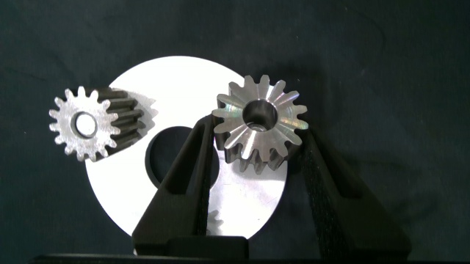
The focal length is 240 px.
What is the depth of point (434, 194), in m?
0.156
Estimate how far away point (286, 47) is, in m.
0.147
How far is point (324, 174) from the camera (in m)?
0.087
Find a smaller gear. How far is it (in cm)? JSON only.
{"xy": [83, 125], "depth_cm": 13.0}
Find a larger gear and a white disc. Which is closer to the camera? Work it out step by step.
Larger gear: pixel (258, 116), depth ≈ 11.6 cm
White disc: pixel (242, 209), depth ≈ 15.3 cm
Comparison: 11.6 < 15.3
Closer: larger gear
